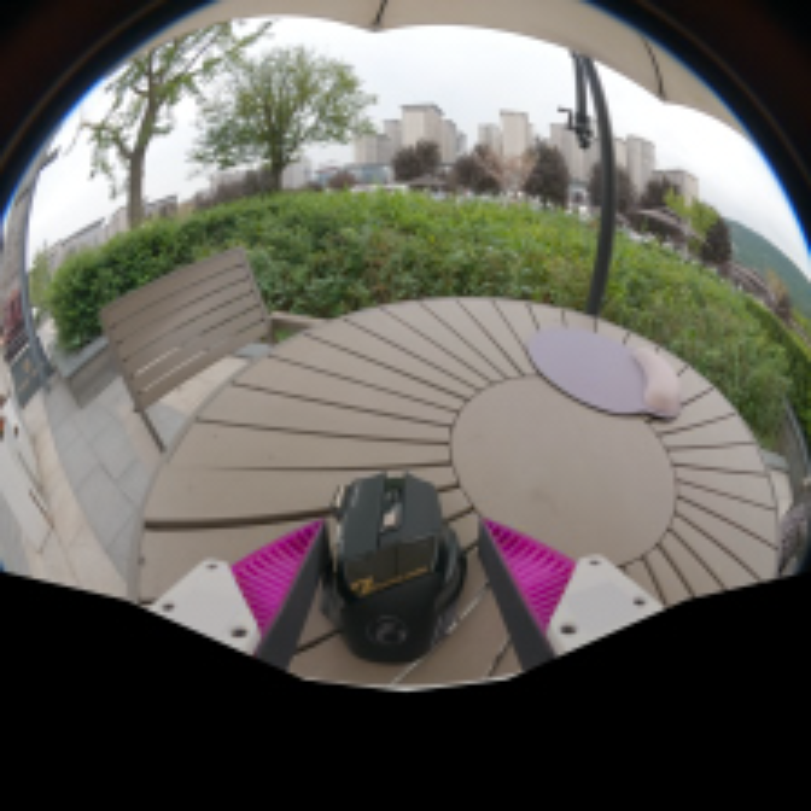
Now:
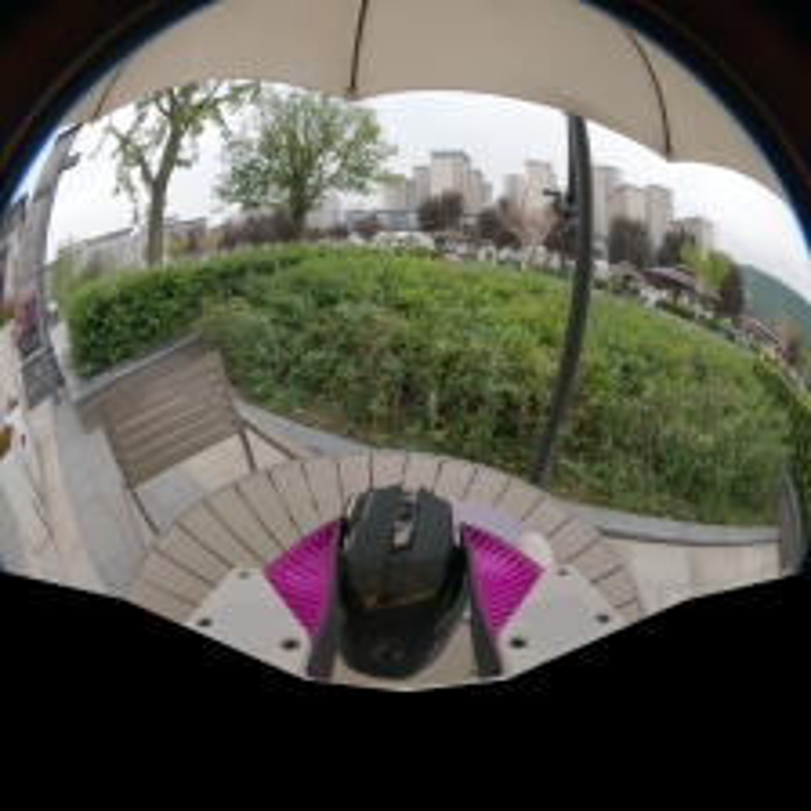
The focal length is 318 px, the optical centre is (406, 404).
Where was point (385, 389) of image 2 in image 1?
hidden
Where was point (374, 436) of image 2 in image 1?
hidden
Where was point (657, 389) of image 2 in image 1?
[662, 303]
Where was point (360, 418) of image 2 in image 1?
hidden
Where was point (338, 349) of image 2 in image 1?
[344, 274]
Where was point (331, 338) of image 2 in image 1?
[336, 264]
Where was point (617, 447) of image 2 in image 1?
hidden
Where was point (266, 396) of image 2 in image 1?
hidden
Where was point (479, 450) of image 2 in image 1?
hidden
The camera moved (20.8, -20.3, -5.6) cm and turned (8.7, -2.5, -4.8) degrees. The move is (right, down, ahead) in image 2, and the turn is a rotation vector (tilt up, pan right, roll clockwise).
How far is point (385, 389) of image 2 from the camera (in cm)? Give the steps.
Same point in image 1: hidden, so can't triangulate
Depth ≈ 193.6 cm
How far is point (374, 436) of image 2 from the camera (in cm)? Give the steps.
Same point in image 1: hidden, so can't triangulate
Depth ≈ 200.6 cm
